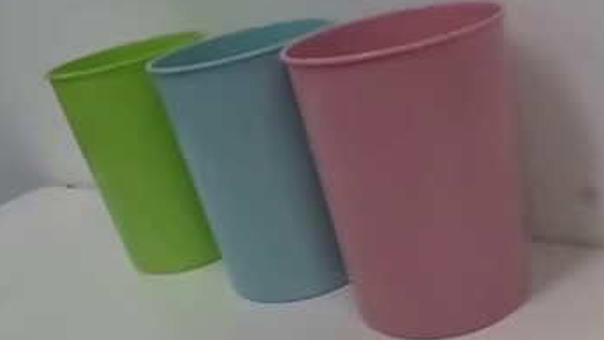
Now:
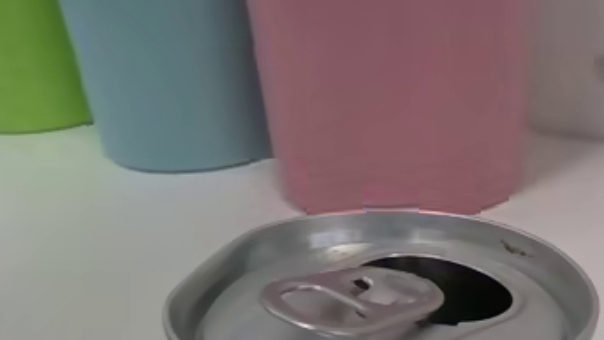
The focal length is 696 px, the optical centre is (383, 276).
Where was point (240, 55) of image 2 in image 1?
[323, 220]
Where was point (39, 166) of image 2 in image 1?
[189, 302]
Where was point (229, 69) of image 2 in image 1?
[316, 230]
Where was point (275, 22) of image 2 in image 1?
[345, 216]
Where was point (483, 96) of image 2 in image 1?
[488, 247]
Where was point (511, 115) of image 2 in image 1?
[512, 253]
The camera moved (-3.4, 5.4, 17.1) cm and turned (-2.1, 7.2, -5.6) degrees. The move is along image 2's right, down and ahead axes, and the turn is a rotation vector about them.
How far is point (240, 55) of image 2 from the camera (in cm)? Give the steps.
In image 1: (323, 220)
Lens distortion: small
With the camera's turn undone = (323, 220) rotated by (2.1, -7.2, 5.6) degrees = (240, 183)
Shift in y = 183 - 55 = 128 px
Pixels from centre = 183 - 276 = -93 px
Depth = (focal length * move down - pixels from centre * move ahead) / shift = (696 * 5.4 - (-93) * 17.1) / 128 = (3758.4 - (-1590.3)) / 128 = 5348.7 / 128 = 41.8 cm
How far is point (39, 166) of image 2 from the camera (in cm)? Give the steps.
In image 1: (189, 302)
Lens distortion: small
With the camera's turn undone = (189, 302) rotated by (2.1, -7.2, 5.6) degrees = (91, 253)
Shift in y = 253 - 166 = 87 px
Pixels from centre = 253 - 276 = -23 px
Depth = (focal length * move down - pixels from centre * move ahead) / shift = (696 * 5.4 - (-23) * 17.1) / 87 = (3758.4 - (-393.3)) / 87 = 4151.7 / 87 = 47.7 cm
